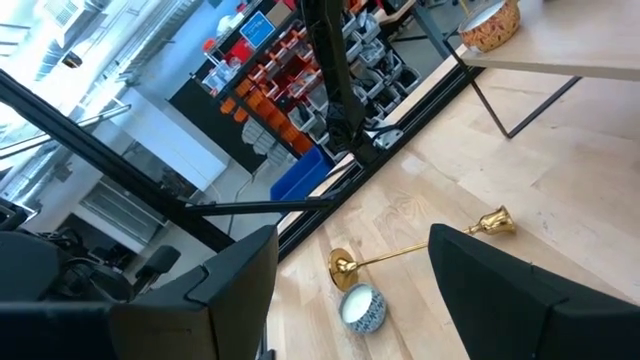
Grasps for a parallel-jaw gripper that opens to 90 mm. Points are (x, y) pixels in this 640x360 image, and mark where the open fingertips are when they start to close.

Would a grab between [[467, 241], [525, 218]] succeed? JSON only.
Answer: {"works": true}

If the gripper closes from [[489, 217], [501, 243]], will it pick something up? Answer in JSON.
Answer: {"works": true}

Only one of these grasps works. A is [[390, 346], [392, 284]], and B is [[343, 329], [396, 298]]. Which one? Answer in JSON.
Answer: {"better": "B", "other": "slips"}

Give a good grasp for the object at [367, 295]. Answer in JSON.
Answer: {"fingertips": [[350, 339], [384, 287]]}

